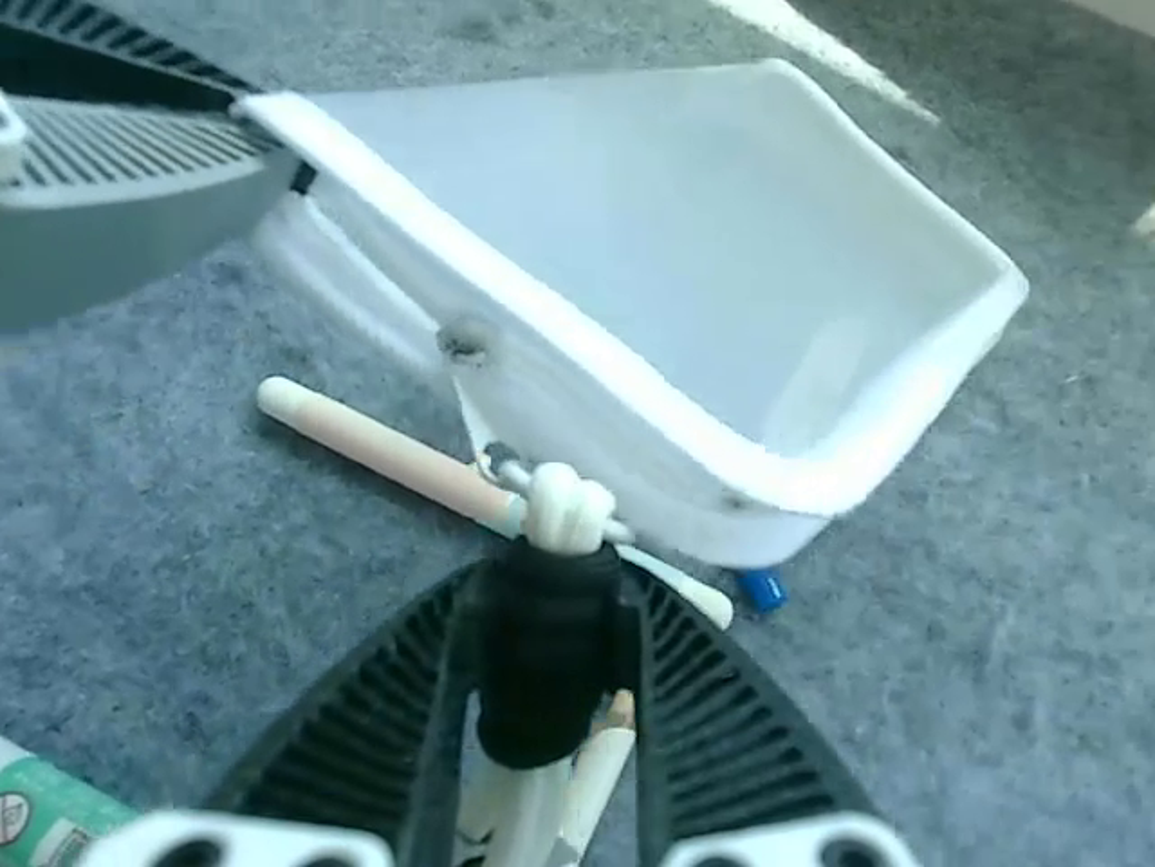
Numbering the items starting from the image's right edge, which gets number 1, the green-and-white glue stick located at 55,813 or the white knot located at 571,506? -> the white knot
Packing a shelf left to right in the order shown in the photo, does the white knot located at 571,506 go in after or before the green-and-white glue stick located at 55,813? -> after
